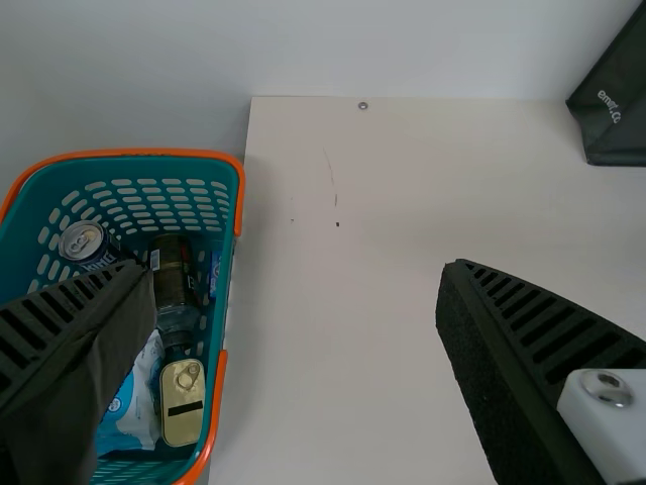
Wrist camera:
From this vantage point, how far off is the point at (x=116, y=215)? 58.5cm.
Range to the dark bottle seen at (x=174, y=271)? 54.9cm.
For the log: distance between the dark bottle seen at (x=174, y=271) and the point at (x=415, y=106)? 43.0cm.
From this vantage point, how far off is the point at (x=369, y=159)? 55.3cm.
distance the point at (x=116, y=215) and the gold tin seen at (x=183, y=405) 29.3cm.
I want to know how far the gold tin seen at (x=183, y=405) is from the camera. 48.7cm.
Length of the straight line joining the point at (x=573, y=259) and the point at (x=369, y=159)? 29.0cm.
